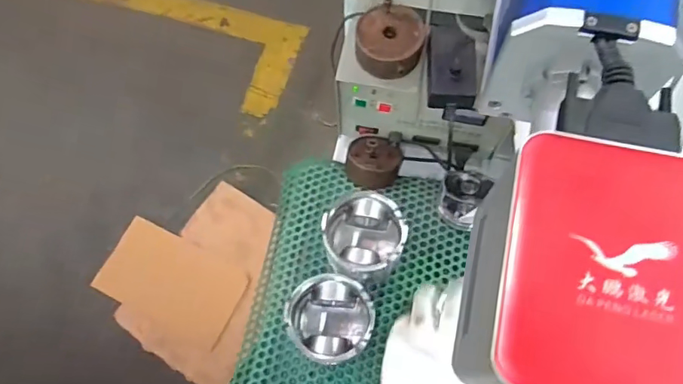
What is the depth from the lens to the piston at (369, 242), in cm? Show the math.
Edges: (364, 191), (364, 282)
Physical size across the view ≈ 10.7 cm
Apparent size = 282 - 191 = 91 px
Focal length ≈ 500 px
Depth = focal length * physical size / apparent size = 500 * 10.7 / 91 = 58.8 cm
